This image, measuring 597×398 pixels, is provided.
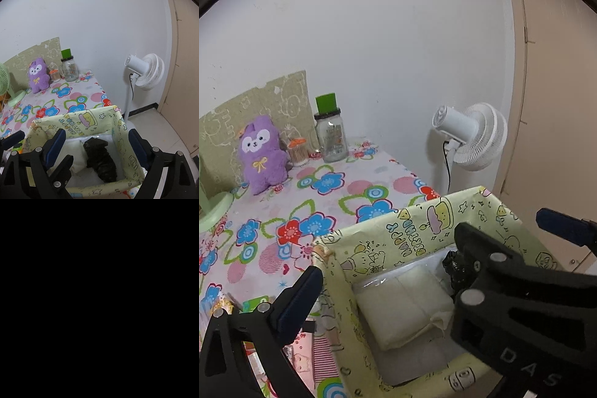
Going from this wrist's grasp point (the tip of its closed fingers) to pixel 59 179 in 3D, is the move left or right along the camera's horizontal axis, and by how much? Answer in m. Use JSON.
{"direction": "left", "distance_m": 0.035}

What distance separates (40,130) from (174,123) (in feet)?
4.408

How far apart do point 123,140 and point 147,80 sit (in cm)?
51.2

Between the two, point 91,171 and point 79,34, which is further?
point 79,34

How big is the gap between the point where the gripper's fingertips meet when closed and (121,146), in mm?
65

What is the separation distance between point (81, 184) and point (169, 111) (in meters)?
1.266

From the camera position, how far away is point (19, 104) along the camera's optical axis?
422 millimetres

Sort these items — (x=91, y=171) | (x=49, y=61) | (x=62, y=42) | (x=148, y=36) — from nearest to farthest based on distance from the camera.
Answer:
(x=91, y=171)
(x=62, y=42)
(x=49, y=61)
(x=148, y=36)

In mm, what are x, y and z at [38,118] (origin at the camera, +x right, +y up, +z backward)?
(-246, -72, -316)

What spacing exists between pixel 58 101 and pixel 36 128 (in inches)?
8.92

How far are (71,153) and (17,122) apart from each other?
0.343 meters

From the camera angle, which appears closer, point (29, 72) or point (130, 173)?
point (130, 173)

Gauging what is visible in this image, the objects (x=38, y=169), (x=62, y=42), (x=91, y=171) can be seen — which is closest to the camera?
(x=38, y=169)

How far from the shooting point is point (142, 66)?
1.820 feet

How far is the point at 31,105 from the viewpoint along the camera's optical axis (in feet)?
1.289

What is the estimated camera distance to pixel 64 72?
491mm

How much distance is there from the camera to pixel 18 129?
27.4 centimetres

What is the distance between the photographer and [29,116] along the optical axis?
329mm

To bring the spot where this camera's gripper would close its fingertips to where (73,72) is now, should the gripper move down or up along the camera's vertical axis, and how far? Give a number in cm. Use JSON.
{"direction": "up", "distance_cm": 19.7}

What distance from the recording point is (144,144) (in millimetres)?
75

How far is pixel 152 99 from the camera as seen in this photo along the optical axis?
3.672 ft

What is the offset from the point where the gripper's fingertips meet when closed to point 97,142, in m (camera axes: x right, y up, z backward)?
(-0.001, -0.043, -0.052)

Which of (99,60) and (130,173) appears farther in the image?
(99,60)

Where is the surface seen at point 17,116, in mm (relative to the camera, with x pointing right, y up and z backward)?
(-415, -80, -336)

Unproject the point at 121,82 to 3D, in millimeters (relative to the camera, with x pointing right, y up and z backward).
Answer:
(197, 155, -813)

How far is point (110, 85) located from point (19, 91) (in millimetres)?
759

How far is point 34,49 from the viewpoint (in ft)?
1.484
